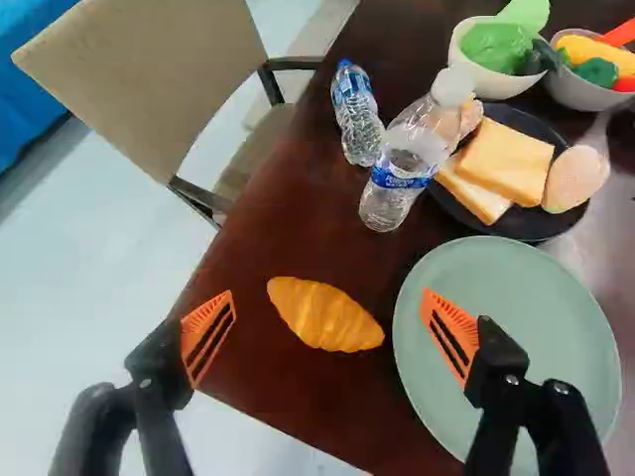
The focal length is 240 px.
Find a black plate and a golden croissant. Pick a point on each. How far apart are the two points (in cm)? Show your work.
Black plate: pixel (531, 225), depth ≈ 32.6 cm
Golden croissant: pixel (326, 315), depth ≈ 25.0 cm
Gap across the image ≈ 30.0 cm
Depth gap = 32.6 − 25.0 = 7.6 cm
Total distance = √(gap across the image² + depth gap²) = √(30.0² + 7.6²) = 30.9 cm
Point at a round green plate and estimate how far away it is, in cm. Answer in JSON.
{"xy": [556, 297], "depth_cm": 29.1}
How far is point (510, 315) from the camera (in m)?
0.288
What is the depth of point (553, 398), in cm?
9.7
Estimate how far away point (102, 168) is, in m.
1.285
